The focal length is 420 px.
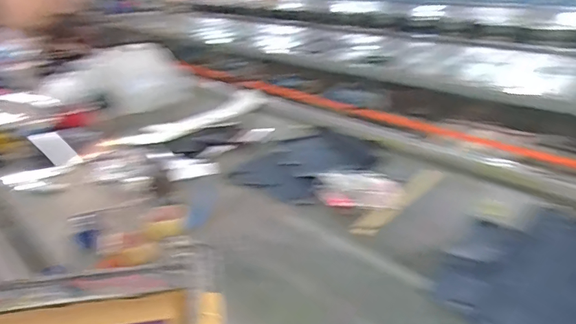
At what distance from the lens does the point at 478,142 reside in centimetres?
255.9

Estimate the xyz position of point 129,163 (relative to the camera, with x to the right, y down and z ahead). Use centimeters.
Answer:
(-58.3, 0.5, 153.4)

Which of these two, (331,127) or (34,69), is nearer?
(331,127)

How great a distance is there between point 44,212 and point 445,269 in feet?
4.264

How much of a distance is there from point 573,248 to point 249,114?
1.316 metres

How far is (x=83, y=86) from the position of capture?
2.480 meters

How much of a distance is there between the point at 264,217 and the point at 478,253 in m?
0.594

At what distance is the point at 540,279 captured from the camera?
0.967 metres

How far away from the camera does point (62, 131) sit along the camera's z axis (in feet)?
6.169

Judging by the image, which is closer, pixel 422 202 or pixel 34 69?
pixel 422 202

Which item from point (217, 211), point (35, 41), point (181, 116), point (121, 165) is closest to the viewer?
point (217, 211)

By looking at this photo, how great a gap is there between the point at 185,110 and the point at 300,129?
58.8 centimetres

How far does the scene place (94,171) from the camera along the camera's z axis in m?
1.544

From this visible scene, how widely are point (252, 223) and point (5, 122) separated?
1.511m

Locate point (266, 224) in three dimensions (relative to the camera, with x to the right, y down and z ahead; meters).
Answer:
(-0.062, 0.185, 1.226)

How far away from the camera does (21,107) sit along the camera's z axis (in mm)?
2023

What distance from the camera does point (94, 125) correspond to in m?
1.915

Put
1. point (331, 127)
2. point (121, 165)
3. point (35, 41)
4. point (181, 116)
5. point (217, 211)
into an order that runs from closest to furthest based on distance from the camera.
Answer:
point (217, 211) → point (121, 165) → point (331, 127) → point (181, 116) → point (35, 41)

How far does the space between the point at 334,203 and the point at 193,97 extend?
1.021m

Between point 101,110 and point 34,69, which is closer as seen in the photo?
point 101,110

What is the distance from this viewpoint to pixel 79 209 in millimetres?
1451

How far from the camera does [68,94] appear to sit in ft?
8.137

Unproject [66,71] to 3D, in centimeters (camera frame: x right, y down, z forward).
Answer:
(-129.7, -53.2, 244.4)
